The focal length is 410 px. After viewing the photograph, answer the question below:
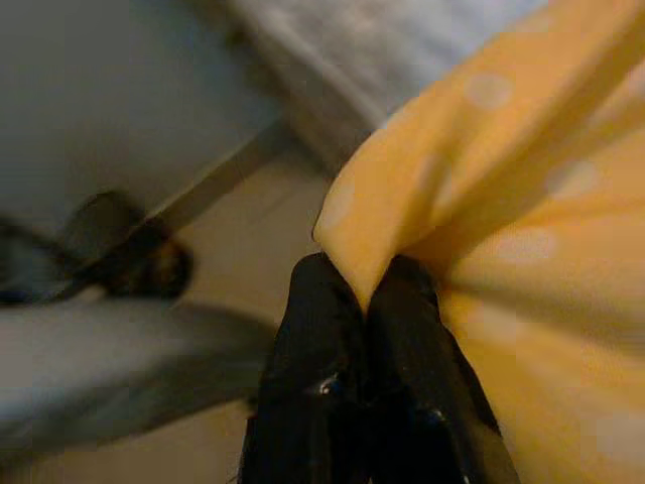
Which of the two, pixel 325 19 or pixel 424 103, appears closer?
pixel 424 103

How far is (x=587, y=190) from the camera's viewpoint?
0.287ft

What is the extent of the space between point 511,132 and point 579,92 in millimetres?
20

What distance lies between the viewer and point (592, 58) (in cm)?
8.5

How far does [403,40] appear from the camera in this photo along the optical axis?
226 millimetres

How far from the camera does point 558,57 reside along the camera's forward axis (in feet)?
0.28

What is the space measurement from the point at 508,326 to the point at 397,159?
1.61 inches

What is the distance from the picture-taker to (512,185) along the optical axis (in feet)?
0.29

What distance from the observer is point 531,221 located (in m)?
0.09

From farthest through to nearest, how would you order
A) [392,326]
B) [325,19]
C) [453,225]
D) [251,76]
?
[251,76] > [325,19] > [453,225] > [392,326]

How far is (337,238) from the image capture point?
76 mm

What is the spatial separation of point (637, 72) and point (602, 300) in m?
0.05

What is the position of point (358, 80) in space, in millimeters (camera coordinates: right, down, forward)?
(25, -107, 275)

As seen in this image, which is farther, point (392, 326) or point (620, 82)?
point (620, 82)

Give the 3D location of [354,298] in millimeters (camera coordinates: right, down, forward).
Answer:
(6, 10, 72)

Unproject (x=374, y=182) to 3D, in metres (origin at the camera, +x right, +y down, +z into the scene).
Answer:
(0.010, -0.011, 0.077)

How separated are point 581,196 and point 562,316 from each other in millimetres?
27

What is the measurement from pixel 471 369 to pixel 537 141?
5.2cm

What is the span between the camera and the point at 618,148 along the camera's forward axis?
89 millimetres

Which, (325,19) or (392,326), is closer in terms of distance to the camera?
(392,326)

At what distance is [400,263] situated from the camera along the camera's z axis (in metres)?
0.08

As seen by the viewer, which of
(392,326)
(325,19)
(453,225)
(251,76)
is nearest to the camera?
(392,326)
